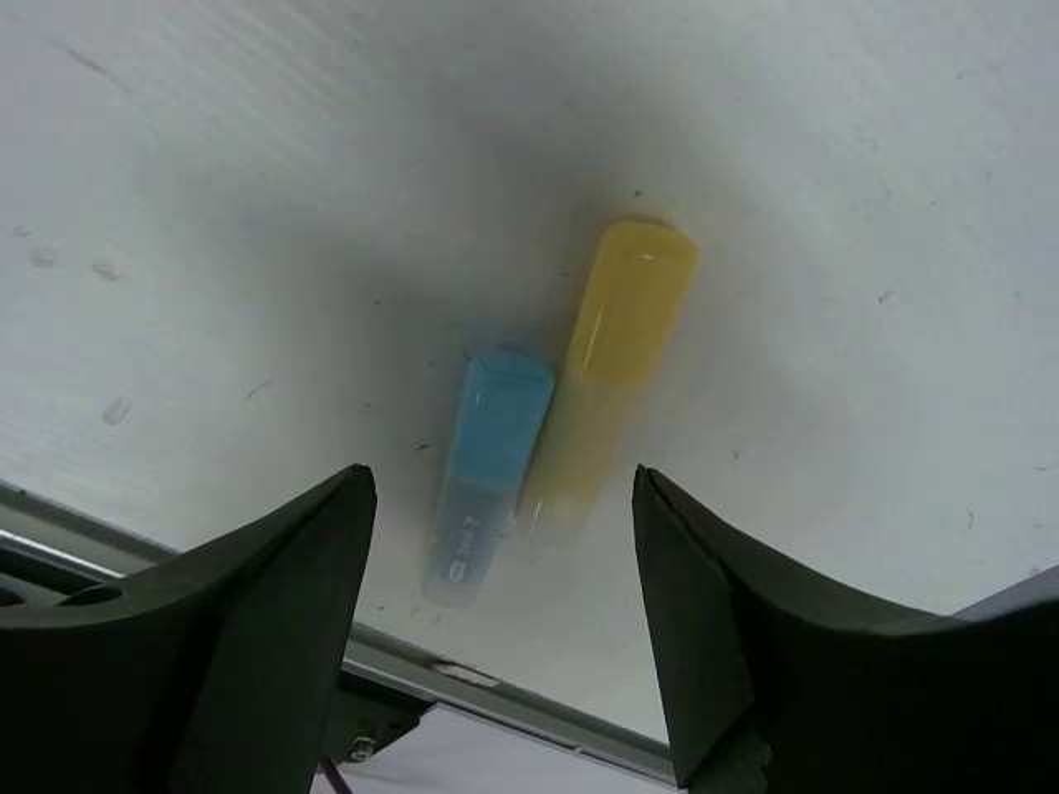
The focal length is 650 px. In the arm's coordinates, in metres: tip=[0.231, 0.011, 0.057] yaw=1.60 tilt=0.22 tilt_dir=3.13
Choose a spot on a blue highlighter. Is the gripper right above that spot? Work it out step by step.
Blue highlighter: at (508, 384)
Spot straight below the gripper: (506, 392)
Gap right in the image ≈ 0.001 m
Gap up in the image ≈ 0.002 m
Image right, in the arm's axes = (cos(yaw), sin(yaw)) = (cos(1.60), sin(1.60)) = (-0.029, 1.000)
Image up, in the arm's axes = (-sin(yaw), cos(yaw)) = (-1.000, -0.029)
Move = gap right × image right + gap up × image up = 0.001 × (-0.029, 1.000) + 0.002 × (-1.000, -0.029) = (-0.002, 0.001) m
Target = tip + move = (0.231, 0.011) + (-0.002, 0.001) = (0.229, 0.012) m
Distance to move = √((-0.002)² + 0.001²) = 0.002 m
Lined up (within 0.02 m)? 0.002 < 0.02, so yes
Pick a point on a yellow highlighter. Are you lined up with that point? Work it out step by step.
Yellow highlighter: at (646, 265)
Spot straight below the gripper: (506, 392)
Gap right in the image ≈ 0.033 m
Gap up in the image ≈ 0.037 m
Image right, in the arm's axes = (cos(yaw), sin(yaw)) = (cos(1.60), sin(1.60)) = (-0.029, 1.000)
Image up, in the arm's axes = (-sin(yaw), cos(yaw)) = (-1.000, -0.029)
Move = gap right × image right + gap up × image up = 0.033 × (-0.029, 1.000) + 0.037 × (-1.000, -0.029) = (-0.038, 0.032) m
Target = tip + move = (0.231, 0.011) + (-0.038, 0.032) = (0.193, 0.043) m
Distance to move = √((-0.038)² + 0.032²) = 0.050 m
Lined up (within 0.02 m)? 0.050 ≥ 0.02, so no
